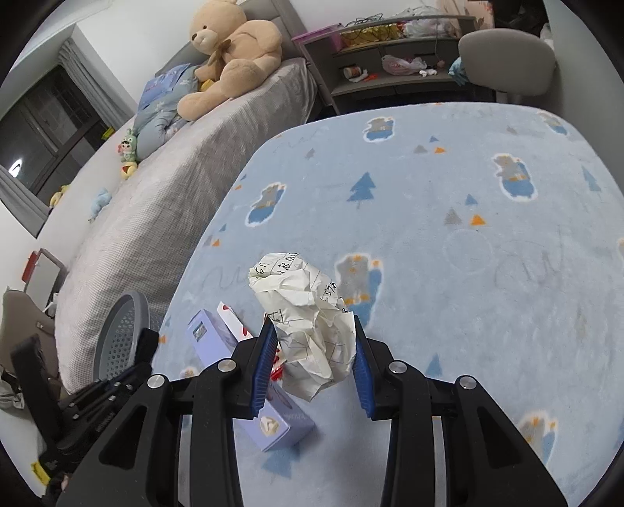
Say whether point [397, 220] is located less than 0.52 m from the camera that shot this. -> Yes
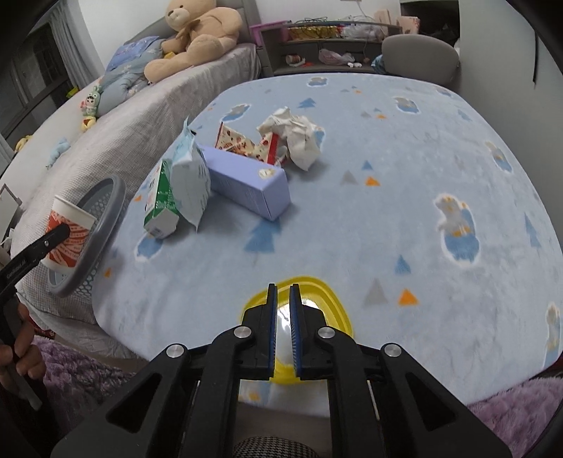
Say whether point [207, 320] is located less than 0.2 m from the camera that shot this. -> Yes
